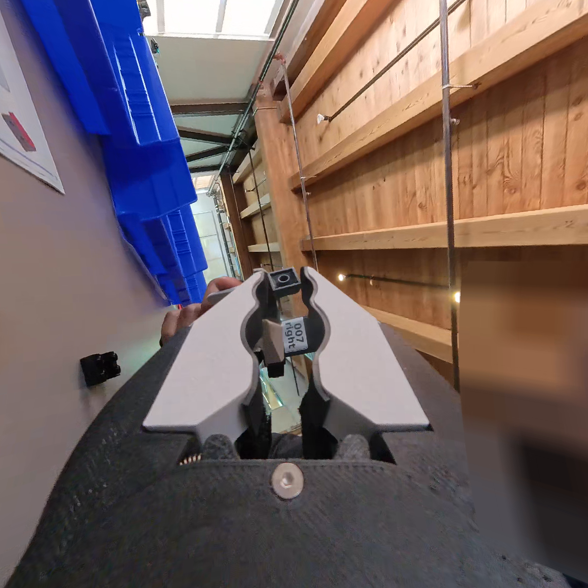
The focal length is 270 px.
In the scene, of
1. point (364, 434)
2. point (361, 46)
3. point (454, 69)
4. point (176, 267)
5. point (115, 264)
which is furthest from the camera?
point (361, 46)

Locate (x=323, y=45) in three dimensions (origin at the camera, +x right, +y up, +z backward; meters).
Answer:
(0.359, 3.115, -3.470)

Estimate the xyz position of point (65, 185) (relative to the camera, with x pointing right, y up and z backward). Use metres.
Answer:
(-0.170, 0.080, -0.195)

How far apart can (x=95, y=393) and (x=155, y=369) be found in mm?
111

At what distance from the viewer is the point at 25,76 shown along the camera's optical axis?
0.18 m

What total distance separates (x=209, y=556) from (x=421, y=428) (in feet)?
0.16

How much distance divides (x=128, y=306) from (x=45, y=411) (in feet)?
0.63

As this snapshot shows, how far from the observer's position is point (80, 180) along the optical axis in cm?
23.4

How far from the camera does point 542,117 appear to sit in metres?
1.98

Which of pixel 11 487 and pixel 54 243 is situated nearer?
pixel 11 487

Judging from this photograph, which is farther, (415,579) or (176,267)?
(176,267)

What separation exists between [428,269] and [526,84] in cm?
170.0

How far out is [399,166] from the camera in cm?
322.7

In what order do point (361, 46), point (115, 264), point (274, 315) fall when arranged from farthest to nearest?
point (361, 46) → point (115, 264) → point (274, 315)

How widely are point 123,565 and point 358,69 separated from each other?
4.47 metres

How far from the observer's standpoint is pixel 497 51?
188.3 centimetres

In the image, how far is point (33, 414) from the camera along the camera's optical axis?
0.10m

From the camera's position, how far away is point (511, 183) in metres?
2.25

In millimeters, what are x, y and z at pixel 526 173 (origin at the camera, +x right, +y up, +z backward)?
(1789, 920, -2148)

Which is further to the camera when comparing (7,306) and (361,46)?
(361,46)

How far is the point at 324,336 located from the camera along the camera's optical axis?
0.09 m

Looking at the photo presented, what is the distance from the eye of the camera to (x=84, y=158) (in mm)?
269

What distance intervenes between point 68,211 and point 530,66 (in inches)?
117.49
